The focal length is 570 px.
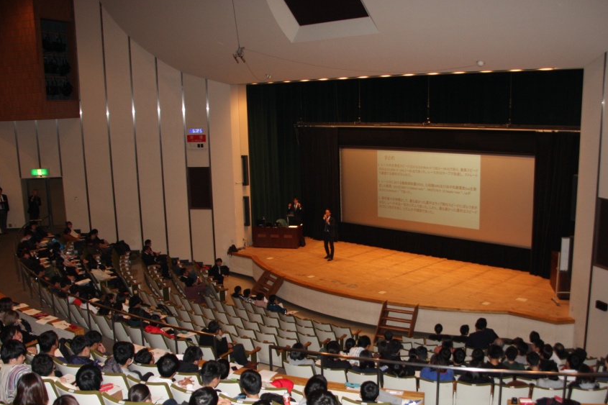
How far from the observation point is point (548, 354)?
725cm

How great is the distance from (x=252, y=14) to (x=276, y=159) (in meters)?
6.44

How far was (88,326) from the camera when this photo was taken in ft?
29.5

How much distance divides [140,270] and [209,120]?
4470 millimetres

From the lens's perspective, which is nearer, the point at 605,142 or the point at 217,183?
the point at 605,142

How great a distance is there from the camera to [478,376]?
6271 mm

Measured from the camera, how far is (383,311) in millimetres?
11736

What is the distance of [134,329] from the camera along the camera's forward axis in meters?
8.17

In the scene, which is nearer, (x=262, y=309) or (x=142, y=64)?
(x=262, y=309)

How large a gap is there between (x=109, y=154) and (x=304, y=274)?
7001 mm

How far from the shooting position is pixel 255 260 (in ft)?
50.1

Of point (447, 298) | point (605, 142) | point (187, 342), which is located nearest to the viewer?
point (187, 342)

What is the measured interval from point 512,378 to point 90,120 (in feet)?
45.8

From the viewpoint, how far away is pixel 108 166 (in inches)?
660

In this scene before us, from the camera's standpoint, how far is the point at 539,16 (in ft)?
29.7

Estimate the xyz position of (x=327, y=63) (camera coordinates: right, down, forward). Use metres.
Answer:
(0.52, -3.03, 12.65)

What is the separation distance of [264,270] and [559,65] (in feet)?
26.9

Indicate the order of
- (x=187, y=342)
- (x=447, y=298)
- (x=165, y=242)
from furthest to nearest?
(x=165, y=242) > (x=447, y=298) > (x=187, y=342)

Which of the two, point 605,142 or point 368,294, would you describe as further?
point 368,294

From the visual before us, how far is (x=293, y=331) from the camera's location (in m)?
9.74

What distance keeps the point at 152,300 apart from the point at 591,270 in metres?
8.34

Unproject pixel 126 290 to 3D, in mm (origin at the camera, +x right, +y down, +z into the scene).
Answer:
(-3649, 1804, 11797)

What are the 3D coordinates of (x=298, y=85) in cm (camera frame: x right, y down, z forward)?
(-17, -342, 1689)
